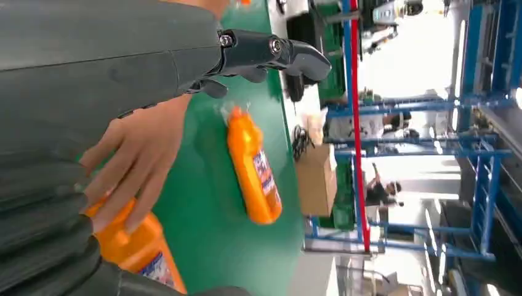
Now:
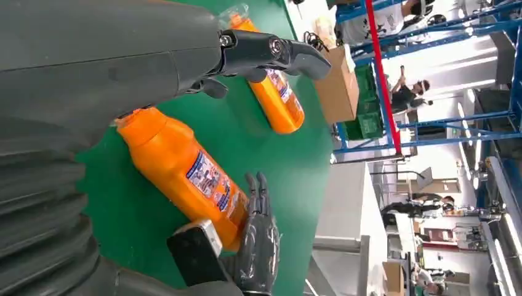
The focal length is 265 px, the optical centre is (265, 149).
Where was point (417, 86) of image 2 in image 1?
[390, 186]
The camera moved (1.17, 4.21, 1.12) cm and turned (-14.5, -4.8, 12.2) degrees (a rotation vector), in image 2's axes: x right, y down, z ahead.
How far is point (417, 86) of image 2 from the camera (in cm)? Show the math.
Match in image 1: (390, 186)
Lens distortion: small
Corrected for the turn = (390, 186) rotated by (14.5, 4.8, -12.2) degrees = (418, 88)
Disparity in y = 88 - 86 = 2 px, too small to triangulate
Depth by eye: about 321.8 cm
